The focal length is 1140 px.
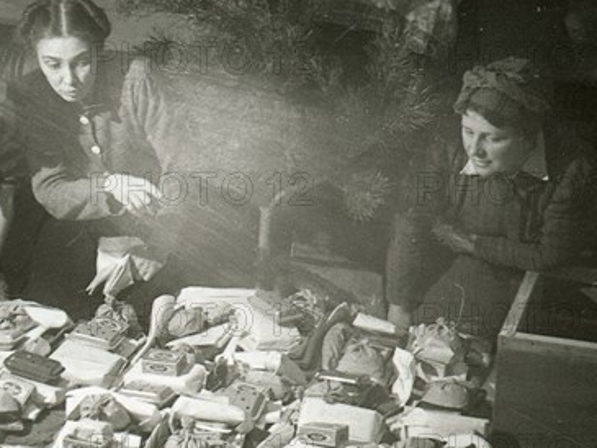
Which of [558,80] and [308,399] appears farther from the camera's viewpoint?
[558,80]

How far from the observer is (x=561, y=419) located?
3.12m

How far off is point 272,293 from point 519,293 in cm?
76

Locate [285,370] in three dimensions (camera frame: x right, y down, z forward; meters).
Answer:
(-0.04, 0.42, 3.26)

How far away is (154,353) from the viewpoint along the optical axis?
3.25 metres

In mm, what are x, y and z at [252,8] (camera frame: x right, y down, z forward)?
(-126, -591, 3116)

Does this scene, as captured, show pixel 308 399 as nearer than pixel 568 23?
Yes

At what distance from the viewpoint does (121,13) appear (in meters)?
3.34

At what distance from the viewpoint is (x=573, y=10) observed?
3.83 meters

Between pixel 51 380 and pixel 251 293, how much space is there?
715mm

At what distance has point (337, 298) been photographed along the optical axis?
3.63 m

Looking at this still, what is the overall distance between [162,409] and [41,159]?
88 cm

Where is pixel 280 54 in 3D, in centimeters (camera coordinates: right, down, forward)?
(-5, -47, 317)

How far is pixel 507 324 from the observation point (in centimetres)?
316

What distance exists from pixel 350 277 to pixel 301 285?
16 cm

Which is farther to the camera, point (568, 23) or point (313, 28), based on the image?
point (568, 23)

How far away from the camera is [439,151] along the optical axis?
335 centimetres

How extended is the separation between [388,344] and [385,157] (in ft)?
1.82

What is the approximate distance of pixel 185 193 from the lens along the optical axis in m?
3.44

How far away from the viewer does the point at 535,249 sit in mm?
3358

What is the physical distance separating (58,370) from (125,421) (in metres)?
0.30
